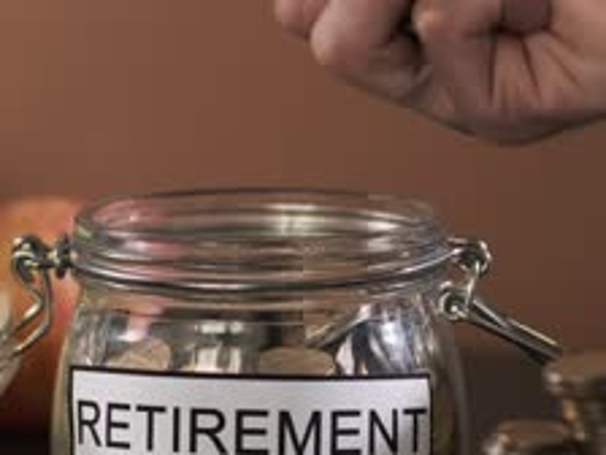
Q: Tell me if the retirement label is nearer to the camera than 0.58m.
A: nope
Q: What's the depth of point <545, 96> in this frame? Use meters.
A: approx. 0.928m
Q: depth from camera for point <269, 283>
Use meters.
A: approx. 0.823m
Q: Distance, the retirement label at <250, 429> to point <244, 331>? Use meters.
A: approx. 0.027m
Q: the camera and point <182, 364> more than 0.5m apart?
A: yep
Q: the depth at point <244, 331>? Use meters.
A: approx. 0.826m
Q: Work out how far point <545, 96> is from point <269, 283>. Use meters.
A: approx. 0.138m
